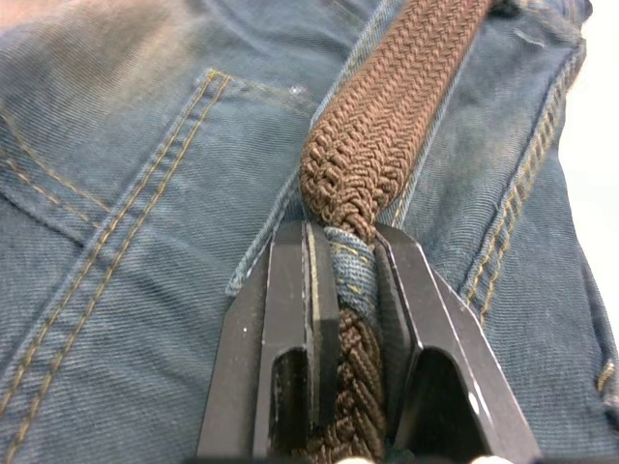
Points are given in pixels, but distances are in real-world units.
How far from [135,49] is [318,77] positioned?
0.066 meters

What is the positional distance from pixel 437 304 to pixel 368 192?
33mm

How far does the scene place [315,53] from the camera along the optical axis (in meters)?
0.156

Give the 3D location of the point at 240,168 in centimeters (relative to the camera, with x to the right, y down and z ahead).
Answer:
(-2.0, -1.9, 11.4)

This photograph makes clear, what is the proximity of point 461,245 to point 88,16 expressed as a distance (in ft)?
0.457

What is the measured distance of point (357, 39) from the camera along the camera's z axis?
166 mm

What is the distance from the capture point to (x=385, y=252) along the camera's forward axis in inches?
2.87

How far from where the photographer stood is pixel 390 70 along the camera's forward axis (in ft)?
0.372

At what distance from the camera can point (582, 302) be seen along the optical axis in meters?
0.104

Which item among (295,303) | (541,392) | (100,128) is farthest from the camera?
(100,128)

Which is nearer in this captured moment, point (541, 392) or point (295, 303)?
point (295, 303)

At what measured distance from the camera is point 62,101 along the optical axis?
0.110 meters

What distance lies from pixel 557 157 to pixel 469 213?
0.182 feet

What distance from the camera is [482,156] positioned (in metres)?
0.125

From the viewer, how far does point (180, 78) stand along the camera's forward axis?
132 millimetres

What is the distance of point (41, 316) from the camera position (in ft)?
0.265

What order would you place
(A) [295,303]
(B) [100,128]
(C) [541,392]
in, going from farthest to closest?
(B) [100,128]
(C) [541,392]
(A) [295,303]

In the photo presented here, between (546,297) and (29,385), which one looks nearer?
(29,385)

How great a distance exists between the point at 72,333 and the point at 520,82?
183 millimetres

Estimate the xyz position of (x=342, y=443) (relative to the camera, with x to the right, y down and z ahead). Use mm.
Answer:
(6, 35, 62)

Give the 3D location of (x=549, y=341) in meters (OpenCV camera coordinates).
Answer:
(0.060, 0.027, 0.094)

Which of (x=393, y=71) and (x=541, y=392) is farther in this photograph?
(x=393, y=71)

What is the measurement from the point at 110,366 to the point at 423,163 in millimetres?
103
